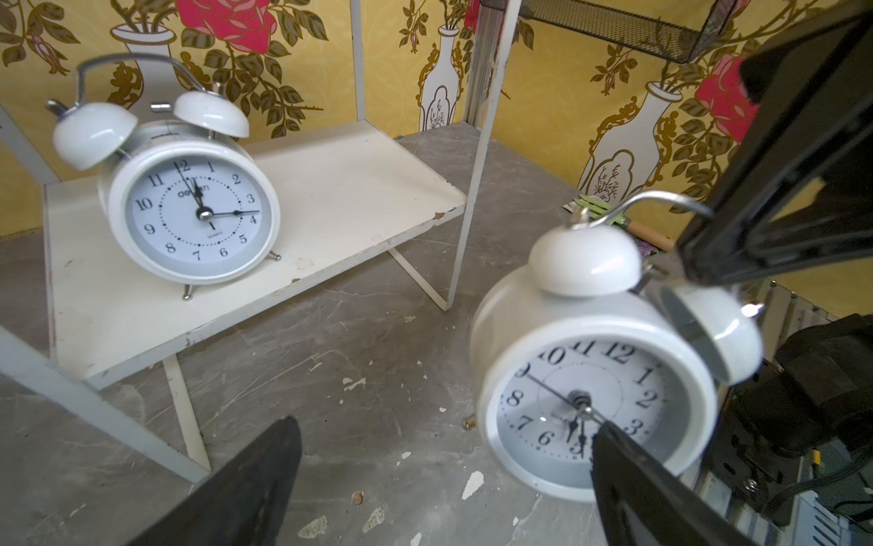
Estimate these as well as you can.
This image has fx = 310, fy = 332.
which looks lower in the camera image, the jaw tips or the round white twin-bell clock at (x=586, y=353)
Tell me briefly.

In the camera image, the jaw tips appear lower than the round white twin-bell clock at (x=586, y=353).

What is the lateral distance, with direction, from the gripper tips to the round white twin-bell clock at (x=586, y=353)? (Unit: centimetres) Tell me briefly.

Probably 5.2 cm right.

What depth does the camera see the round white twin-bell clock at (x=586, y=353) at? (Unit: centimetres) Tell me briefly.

Close to 10.7 cm.

